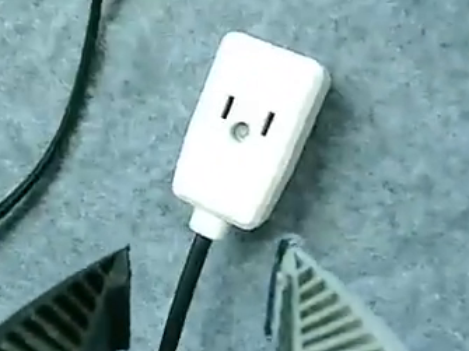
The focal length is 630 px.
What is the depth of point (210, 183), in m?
0.180
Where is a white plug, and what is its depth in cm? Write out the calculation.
Position in the image: (263, 94)
Edge pixels: (208, 236), (281, 48)
Apparent span = √((281 − 208)² + (236 − 48)²) = 202 px
True span ≈ 5.7 cm
Distance = focal length × true span / apparent span = 630 × 5.7 / 202 = 17.8 cm
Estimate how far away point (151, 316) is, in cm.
21.8
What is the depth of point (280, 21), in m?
0.188
